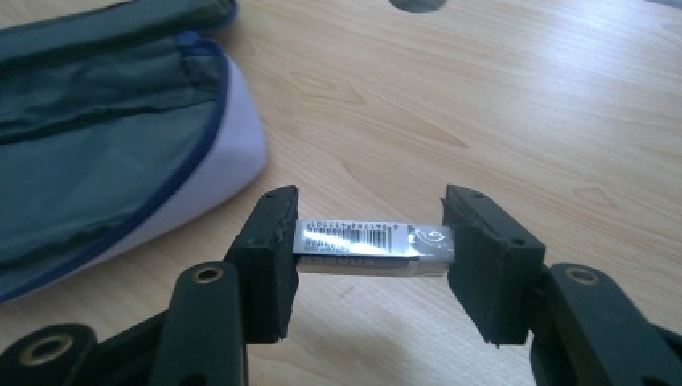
### Is the point at <124, 160> farther from the camera than the small eraser seen at <365, 245>? Reply YES or NO.
YES

### Which is nearer to us in this shot, the case seen at <97, 137> or the point at <423, 324>?
The point at <423, 324>

### What is the true 3D distance from the case seen at <97, 137> to the small eraser seen at <365, 245> (mm)? A rough figure will do. Say it as you would aloud.
Two hundred fifteen millimetres

### what depth is the point at <357, 184> at
(Unit: mm) A rough figure will do. Say it as you would aloud.
Two hundred two millimetres

### Please verify whether the lens is less than 70 millimetres from the point at <632, 288>. Reply YES or NO.
NO

### Along the viewing direction, how far away is the point at <106, 82> (mm)? A rough figure will do. Say it as you would aloud.
Two hundred twenty-five millimetres

### Say the depth of the point at <504, 132>. (Unit: mm) A rough figure will do. Say it as you would aloud.
Two hundred seventeen millimetres

### Could you estimate how far the point at <571, 156> is from the camera (mm)? A rough figure will do. Say it as you would aloud.
Two hundred six millimetres

